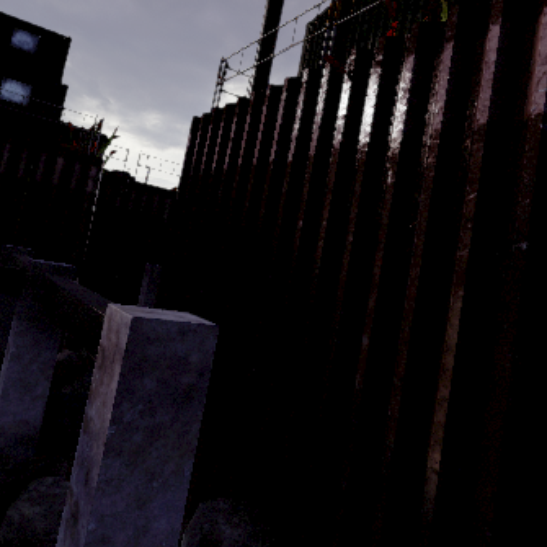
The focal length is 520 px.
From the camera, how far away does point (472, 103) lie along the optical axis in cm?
450

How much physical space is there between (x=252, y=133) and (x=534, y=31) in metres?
4.68

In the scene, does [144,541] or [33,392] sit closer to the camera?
[144,541]

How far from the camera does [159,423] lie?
3.51 meters

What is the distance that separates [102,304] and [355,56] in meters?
3.91

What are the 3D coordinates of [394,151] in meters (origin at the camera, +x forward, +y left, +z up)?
(5.08, -1.22, 1.24)

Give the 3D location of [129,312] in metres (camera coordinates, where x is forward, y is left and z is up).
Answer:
(3.51, 0.93, -0.24)

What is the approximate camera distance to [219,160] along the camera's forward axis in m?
8.86

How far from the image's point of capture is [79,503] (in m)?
3.58

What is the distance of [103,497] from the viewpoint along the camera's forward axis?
11.1ft

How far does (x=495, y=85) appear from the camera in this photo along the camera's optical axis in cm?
416

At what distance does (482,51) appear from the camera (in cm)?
447

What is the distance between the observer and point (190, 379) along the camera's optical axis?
358 cm

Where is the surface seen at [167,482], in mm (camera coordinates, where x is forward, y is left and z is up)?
(3577, 673, -1323)

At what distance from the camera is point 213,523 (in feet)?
18.9

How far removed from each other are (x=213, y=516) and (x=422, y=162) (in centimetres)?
426

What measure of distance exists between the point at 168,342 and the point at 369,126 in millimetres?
3313

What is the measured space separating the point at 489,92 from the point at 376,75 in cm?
161

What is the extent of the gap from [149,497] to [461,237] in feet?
9.78
